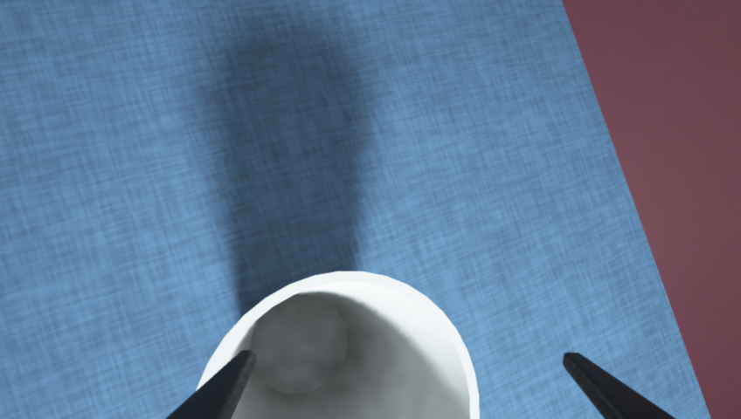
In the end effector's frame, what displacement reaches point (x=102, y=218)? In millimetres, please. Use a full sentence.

The fingertips will meet point (x=102, y=218) after a gripper-frame move of 140 millimeters left, 4 millimeters up and 117 millimeters forward.

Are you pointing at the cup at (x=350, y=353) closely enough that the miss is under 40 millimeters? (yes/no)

no

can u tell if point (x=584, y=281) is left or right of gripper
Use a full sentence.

In this image, point (x=584, y=281) sits on the gripper's right.

